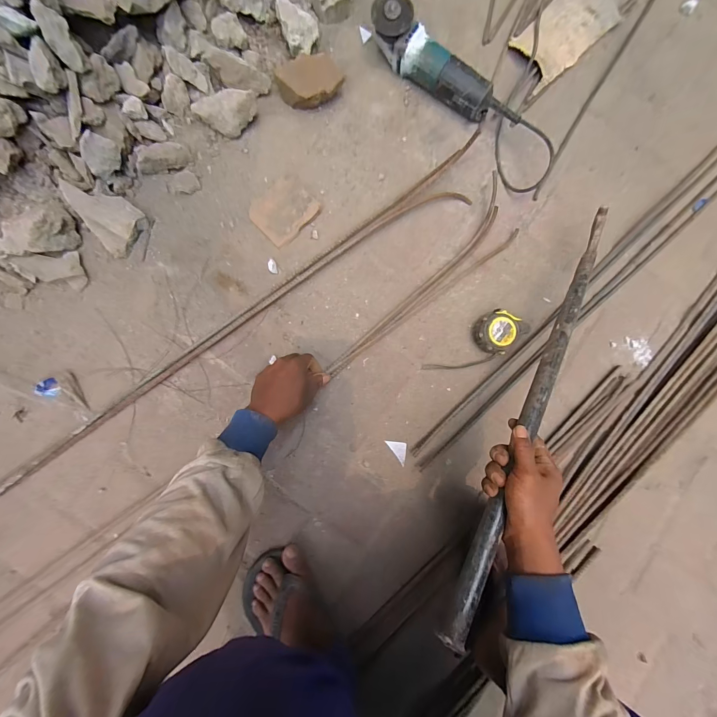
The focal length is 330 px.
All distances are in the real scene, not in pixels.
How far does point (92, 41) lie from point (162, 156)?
0.16m

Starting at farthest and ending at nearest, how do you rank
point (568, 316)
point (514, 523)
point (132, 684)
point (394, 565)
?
1. point (394, 565)
2. point (568, 316)
3. point (514, 523)
4. point (132, 684)

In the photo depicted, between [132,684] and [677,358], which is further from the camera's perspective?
[677,358]

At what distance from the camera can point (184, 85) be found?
22.44 inches

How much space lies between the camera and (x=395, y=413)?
57.0cm

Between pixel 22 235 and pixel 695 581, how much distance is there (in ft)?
4.21

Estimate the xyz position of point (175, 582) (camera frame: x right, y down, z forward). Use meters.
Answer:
(-0.155, 0.191, 0.279)

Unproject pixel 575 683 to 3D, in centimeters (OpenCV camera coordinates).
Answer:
(19.3, 28.9, 28.3)

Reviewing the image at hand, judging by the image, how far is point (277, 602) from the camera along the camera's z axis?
488 millimetres

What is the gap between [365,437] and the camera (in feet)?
1.85

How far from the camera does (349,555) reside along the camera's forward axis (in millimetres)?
540

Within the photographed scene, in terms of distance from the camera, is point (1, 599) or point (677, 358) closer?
point (1, 599)

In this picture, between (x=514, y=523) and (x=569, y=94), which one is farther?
(x=569, y=94)

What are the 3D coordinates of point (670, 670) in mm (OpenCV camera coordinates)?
(549, 548, 554)

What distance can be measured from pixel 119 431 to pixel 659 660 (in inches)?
39.41

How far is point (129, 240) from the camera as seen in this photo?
554 millimetres

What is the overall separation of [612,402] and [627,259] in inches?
11.08

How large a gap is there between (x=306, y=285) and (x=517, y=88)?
0.58 meters

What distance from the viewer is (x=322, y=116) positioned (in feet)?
2.06

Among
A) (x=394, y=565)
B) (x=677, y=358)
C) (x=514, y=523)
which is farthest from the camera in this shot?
(x=677, y=358)

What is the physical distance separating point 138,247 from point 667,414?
980 millimetres

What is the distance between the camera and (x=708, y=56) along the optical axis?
2.298 feet

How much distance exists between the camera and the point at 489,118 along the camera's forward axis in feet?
2.10
